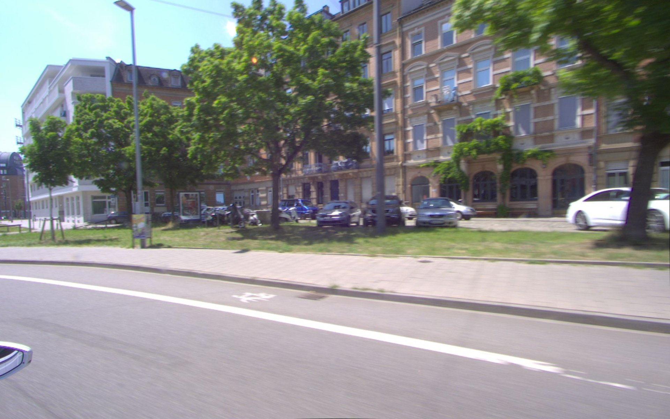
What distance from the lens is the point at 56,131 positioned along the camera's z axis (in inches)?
682

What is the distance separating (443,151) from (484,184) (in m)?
4.03

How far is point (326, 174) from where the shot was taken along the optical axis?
114 feet

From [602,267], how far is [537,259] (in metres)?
1.14

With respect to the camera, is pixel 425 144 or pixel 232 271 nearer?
pixel 232 271

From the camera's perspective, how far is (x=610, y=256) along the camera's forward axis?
7.19 metres

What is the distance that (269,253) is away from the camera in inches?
423

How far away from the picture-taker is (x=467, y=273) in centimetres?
691

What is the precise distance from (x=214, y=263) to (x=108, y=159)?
890 inches

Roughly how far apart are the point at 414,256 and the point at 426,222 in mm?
5119

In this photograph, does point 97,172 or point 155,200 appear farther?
point 155,200

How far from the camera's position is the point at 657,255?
6.88m

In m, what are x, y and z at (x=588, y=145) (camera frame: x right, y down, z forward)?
(15.44, -4.14, 20.91)

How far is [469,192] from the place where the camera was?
25900 mm

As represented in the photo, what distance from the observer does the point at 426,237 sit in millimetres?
11494

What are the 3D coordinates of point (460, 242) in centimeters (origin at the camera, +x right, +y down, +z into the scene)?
(363, 75, 993)

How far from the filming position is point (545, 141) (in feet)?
73.9

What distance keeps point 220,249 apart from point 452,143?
2085 centimetres

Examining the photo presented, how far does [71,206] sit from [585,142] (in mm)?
62372

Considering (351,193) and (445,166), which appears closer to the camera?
(445,166)

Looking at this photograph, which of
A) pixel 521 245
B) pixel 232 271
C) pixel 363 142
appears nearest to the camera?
pixel 232 271

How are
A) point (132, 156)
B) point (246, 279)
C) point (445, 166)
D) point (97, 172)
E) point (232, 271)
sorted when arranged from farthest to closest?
point (97, 172), point (445, 166), point (132, 156), point (232, 271), point (246, 279)

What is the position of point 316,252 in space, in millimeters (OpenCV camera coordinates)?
(-562, 1046, 10261)
